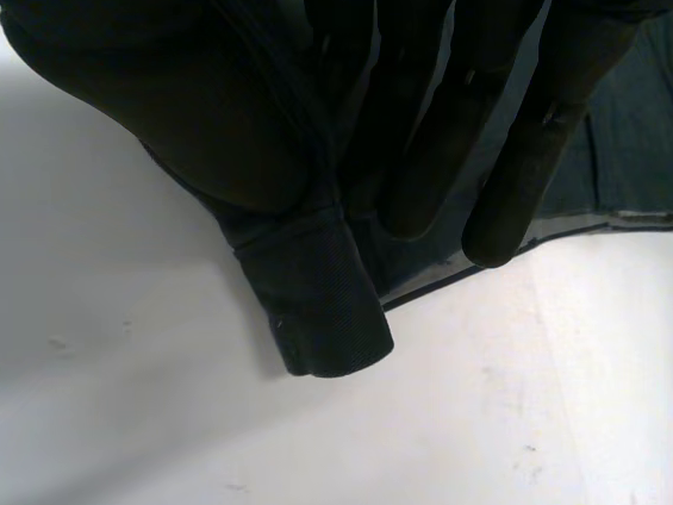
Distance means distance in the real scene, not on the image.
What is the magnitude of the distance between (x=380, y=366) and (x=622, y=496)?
179 mm

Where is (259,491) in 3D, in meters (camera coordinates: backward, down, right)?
(-0.141, 0.072, -0.023)

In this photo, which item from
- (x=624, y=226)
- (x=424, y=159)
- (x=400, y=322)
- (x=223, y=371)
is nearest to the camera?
(x=424, y=159)

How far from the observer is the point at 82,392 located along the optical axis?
123 mm

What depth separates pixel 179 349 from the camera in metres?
0.137

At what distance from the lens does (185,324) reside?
13.9 centimetres

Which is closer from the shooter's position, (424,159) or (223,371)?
(424,159)

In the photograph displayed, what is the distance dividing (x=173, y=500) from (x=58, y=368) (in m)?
0.047

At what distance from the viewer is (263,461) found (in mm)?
144

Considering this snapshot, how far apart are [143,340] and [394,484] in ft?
0.336

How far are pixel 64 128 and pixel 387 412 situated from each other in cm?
13.9

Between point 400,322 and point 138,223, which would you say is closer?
point 138,223

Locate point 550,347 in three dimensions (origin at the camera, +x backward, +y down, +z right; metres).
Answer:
(-0.233, 0.048, 0.108)

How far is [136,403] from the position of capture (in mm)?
129

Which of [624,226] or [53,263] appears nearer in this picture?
[53,263]

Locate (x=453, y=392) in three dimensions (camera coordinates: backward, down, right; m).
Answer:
(-0.191, 0.058, 0.048)

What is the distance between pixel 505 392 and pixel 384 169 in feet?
0.438

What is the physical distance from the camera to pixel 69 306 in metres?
0.124

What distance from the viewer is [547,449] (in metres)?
0.218

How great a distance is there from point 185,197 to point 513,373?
163mm

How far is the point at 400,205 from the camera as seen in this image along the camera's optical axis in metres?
0.124

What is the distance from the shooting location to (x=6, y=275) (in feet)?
0.389

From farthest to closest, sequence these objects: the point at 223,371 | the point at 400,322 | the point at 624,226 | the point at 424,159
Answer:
the point at 624,226
the point at 400,322
the point at 223,371
the point at 424,159
